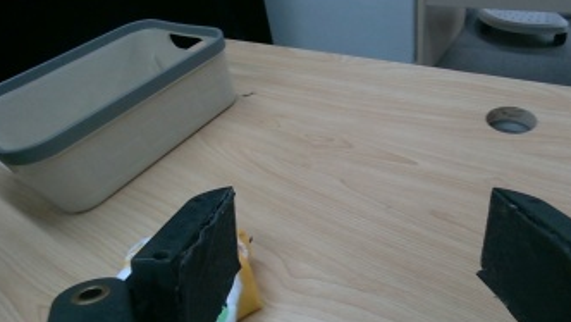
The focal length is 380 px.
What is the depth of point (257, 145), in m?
0.420
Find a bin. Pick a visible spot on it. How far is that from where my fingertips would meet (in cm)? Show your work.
Where the fingertips would meet: pixel (357, 209), depth ≈ 11.2 cm
Bin: pixel (81, 121), depth ≈ 33.4 cm
Forward = object depth − fingertip depth = 33.4 − 11.2 = 22.2 cm
Right of the fingertips ≈ -23.0 cm
Down from the fingertips ≈ -6.6 cm
Total distance = √(forward² + right² + down²) = √(22.2² + (-23.0)² + (-6.6)²) = 32.6 cm
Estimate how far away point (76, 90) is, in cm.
47.6
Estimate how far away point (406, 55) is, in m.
1.456
